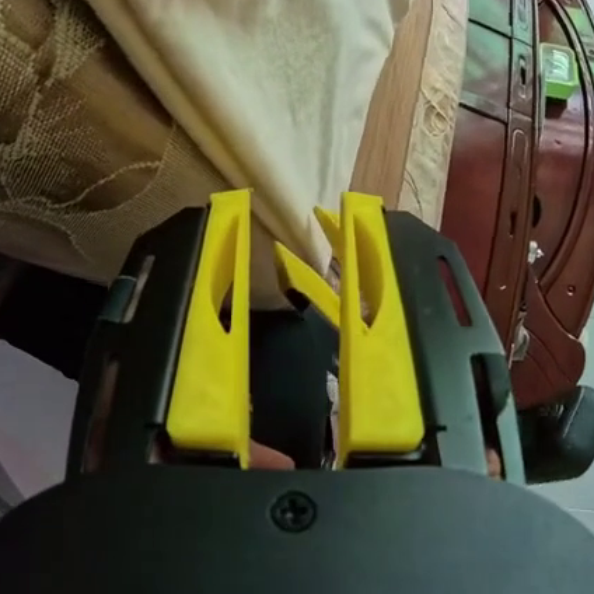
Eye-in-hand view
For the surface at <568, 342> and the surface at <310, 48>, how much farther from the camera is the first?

Approx. 1.12 metres.

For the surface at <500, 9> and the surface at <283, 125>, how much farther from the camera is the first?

Approx. 1.11 metres.

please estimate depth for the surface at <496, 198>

Approx. 1.30 metres.

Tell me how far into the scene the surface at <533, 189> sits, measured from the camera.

Approx. 1.32 metres.

